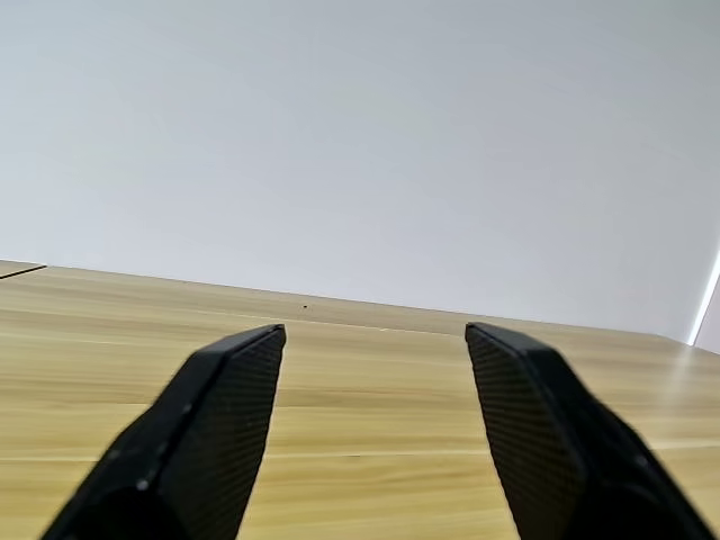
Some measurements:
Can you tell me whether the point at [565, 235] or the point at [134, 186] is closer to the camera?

the point at [134, 186]

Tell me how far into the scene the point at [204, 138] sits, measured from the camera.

around 544 mm

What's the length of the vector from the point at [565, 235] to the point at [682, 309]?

around 417 mm

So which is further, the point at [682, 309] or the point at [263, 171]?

the point at [682, 309]

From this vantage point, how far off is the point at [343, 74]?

around 551 mm

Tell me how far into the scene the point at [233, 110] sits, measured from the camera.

around 539 mm

